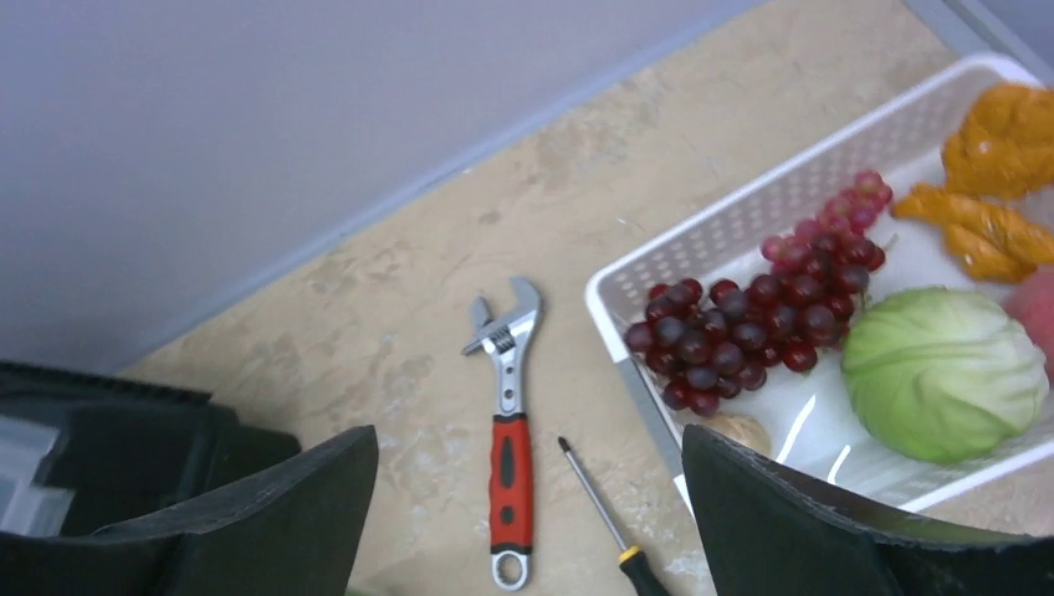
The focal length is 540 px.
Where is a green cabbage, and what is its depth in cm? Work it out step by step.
Position in the image: (942, 359)
Edge pixels: (899, 294), (987, 451)
Size in pixels = sqrt((987 - 899)^2 + (451 - 294)^2) = 180 px
True size ≈ 9.1 cm
Distance from the camera = focal length * true size / size in pixels = 540 * 9.1 / 180 = 27.3 cm
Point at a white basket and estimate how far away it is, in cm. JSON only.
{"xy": [890, 143], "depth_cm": 37.2}
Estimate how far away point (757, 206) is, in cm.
37.4
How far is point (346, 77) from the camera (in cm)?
46.0
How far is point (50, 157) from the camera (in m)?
0.446
